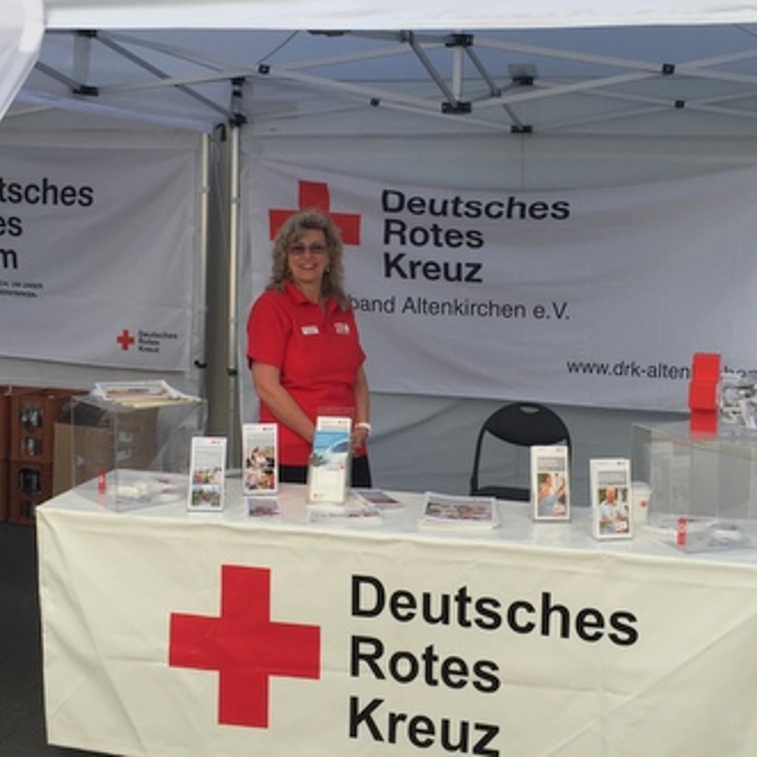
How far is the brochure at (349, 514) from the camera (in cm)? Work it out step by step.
Edge pixels: (307, 514), (380, 514)
Actual size ≈ 16.3 cm
Size in the image = 380 - 307 = 73 px
Focal length ≈ 1090 px
Distance = focal length * actual size / size in the image = 1090 * 16.3 / 73 = 243.4 cm
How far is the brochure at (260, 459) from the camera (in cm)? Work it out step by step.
Edge pixels: (259, 423), (261, 495)
Actual size ≈ 16.8 cm
Size in the image = sqrt((261 - 259)^2 + (495 - 423)^2) = 72 px
Distance = focal length * actual size / size in the image = 1090 * 16.8 / 72 = 254.3 cm
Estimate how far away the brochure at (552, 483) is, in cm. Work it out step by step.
Edge pixels: (550, 445), (552, 521)
Actual size ≈ 16.9 cm
Size in the image = sqrt((552 - 550)^2 + (521 - 445)^2) = 76 px
Distance = focal length * actual size / size in the image = 1090 * 16.9 / 76 = 242.4 cm
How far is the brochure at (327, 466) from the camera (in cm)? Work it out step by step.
Edge pixels: (332, 416), (326, 504)
Actual size ≈ 20.4 cm
Size in the image = sqrt((332 - 326)^2 + (504 - 416)^2) = 88 px
Distance = focal length * actual size / size in the image = 1090 * 20.4 / 88 = 252.7 cm
